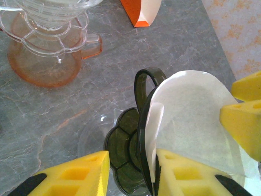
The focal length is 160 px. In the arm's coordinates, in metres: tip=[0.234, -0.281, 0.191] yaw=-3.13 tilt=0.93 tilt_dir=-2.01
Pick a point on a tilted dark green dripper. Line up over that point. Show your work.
Tilted dark green dripper: at (122, 151)
Where the gripper would land: (130, 157)
Error right in the picture: about 0.027 m, ignoring height (the point only appears left of the landing spot because of the viewpoint)
Error up in the picture: about 0.006 m
Picture right, in the arm's axes = (cos(yaw), sin(yaw)) = (cos(-3.13), sin(-3.13)) = (-1.000, -0.012)
Picture up, in the arm's axes = (-sin(yaw), cos(yaw)) = (0.012, -1.000)
Move = error right * picture right + error up * picture up = 0.027 * (-1.000, -0.012) + 0.006 * (0.012, -1.000) = (-0.027, -0.006) m
Goal = tip + move = (0.234, -0.281) + (-0.027, -0.006) = (0.207, -0.287) m
Length of the move = sqrt((-0.027)^2 + (-0.006)^2) = 0.028 m
Lined up to begin with (within 0.02 m)? 0.028 >= 0.02, so no
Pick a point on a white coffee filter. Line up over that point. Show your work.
White coffee filter: at (191, 114)
Where the gripper would land: (130, 157)
Error right in the picture: about 0.061 m
Error up in the picture: about 0.034 m
Picture right, in the arm's axes = (cos(yaw), sin(yaw)) = (cos(-3.13), sin(-3.13)) = (-1.000, -0.012)
Picture up, in the arm's axes = (-sin(yaw), cos(yaw)) = (0.012, -1.000)
Move = error right * picture right + error up * picture up = 0.061 * (-1.000, -0.012) + 0.034 * (0.012, -1.000) = (-0.061, -0.035) m
Goal = tip + move = (0.234, -0.281) + (-0.061, -0.035) = (0.173, -0.316) m
Length of the move = sqrt((-0.061)^2 + (-0.035)^2) = 0.070 m
Lined up to begin with (within 0.02 m)? 0.070 >= 0.02, so no
